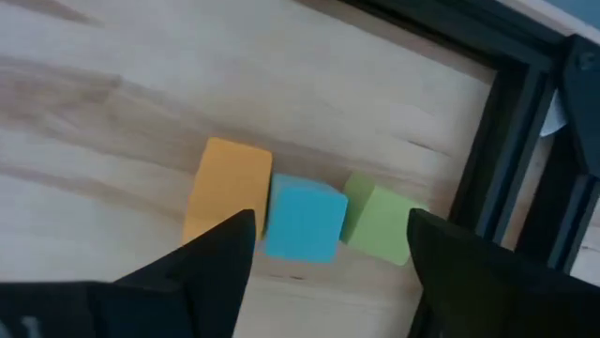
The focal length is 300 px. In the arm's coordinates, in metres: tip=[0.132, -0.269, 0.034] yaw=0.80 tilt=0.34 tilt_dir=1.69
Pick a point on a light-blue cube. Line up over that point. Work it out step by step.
Light-blue cube: pixel (302, 218)
Going straight down, the gripper lands at: (325, 215)
Error right in the picture ≈ -0.009 m
Error up in the picture ≈ -0.001 m
Picture right, in the arm's axes = (cos(yaw), sin(yaw)) = (cos(0.80), sin(0.80)) = (0.697, 0.717)
Picture up, in the arm's axes = (-sin(yaw), cos(yaw)) = (-0.717, 0.697)
Move = error right × picture right + error up × picture up = -0.009 × (0.697, 0.717) + (-0.001) × (-0.717, 0.697) = (-0.006, -0.007) m
Target = tip + move = (0.132, -0.269) + (-0.006, -0.007) = (0.126, -0.276) m
Distance to move = √((-0.006)² + (-0.007)²) = 0.009 m
Lined up before the move (within 0.02 m)? 0.009 < 0.02, so yes
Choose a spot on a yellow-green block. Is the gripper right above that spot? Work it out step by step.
Yellow-green block: pixel (381, 223)
Going straight down, the gripper lands at: (325, 215)
Error right in the picture ≈ 0.025 m
Error up in the picture ≈ -0.005 m
Picture right, in the arm's axes = (cos(yaw), sin(yaw)) = (cos(0.80), sin(0.80)) = (0.697, 0.717)
Picture up, in the arm's axes = (-sin(yaw), cos(yaw)) = (-0.717, 0.697)
Move = error right × picture right + error up × picture up = 0.025 × (0.697, 0.717) + (-0.005) × (-0.717, 0.697) = (0.021, 0.014) m
Target = tip + move = (0.132, -0.269) + (0.021, 0.014) = (0.153, -0.255) m
Distance to move = √(0.021² + 0.014²) = 0.025 m
Lined up (within 0.02 m)? 0.025 ≥ 0.02, so no
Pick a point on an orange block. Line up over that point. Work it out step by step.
Orange block: pixel (225, 188)
Going straight down, the gripper lands at: (325, 215)
Error right in the picture ≈ -0.039 m
Error up in the picture ≈ 0.010 m
Picture right, in the arm's axes = (cos(yaw), sin(yaw)) = (cos(0.80), sin(0.80)) = (0.697, 0.717)
Picture up, in the arm's axes = (-sin(yaw), cos(yaw)) = (-0.717, 0.697)
Move = error right × picture right + error up × picture up = -0.039 × (0.697, 0.717) + 0.010 × (-0.717, 0.697) = (-0.034, -0.021) m
Target = tip + move = (0.132, -0.269) + (-0.034, -0.021) = (0.098, -0.290) m
Distance to move = √((-0.034)² + (-0.021)²) = 0.040 m
Lined up before the move (within 0.02 m)? 0.040 ≥ 0.02, so no
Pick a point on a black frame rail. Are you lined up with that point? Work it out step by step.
Black frame rail: pixel (511, 161)
Going straight down, the gripper lands at: (325, 215)
Error right in the picture ≈ 0.100 m
Error up in the picture ≈ 0.019 m
Picture right, in the arm's axes = (cos(yaw), sin(yaw)) = (cos(0.80), sin(0.80)) = (0.697, 0.717)
Picture up, in the arm's axes = (-sin(yaw), cos(yaw)) = (-0.717, 0.697)
Move = error right × picture right + error up × picture up = 0.100 × (0.697, 0.717) + 0.019 × (-0.717, 0.697) = (0.056, 0.085) m
Target = tip + move = (0.132, -0.269) + (0.056, 0.085) = (0.188, -0.184) m
Distance to move = √(0.056² + 0.085²) = 0.102 m
Lined up (within 0.02 m)? 0.102 ≥ 0.02, so no
